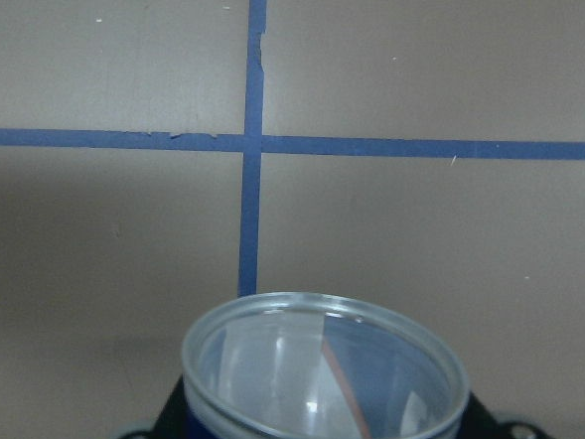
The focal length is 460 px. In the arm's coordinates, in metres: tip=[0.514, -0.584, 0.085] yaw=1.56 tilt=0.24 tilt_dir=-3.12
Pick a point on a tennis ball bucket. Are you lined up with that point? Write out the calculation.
Tennis ball bucket: pixel (293, 372)
Where the gripper would land: (309, 364)
Offset right in the image ≈ -0.007 m
Offset up in the image ≈ -0.003 m
Image right, in the arm's axes = (cos(yaw), sin(yaw)) = (cos(1.56), sin(1.56)) = (0.011, 1.000)
Image up, in the arm's axes = (-sin(yaw), cos(yaw)) = (-1.000, 0.011)
Move = offset right × image right + offset up × image up = -0.007 × (0.011, 1.000) + (-0.003) × (-1.000, 0.011) = (0.003, -0.007) m
New position = tip + move = (0.514, -0.584) + (0.003, -0.007) = (0.517, -0.591) m
Distance to move = √(0.003² + (-0.007)²) = 0.008 m
Lined up (within 0.02 m)? 0.008 < 0.02, so yes
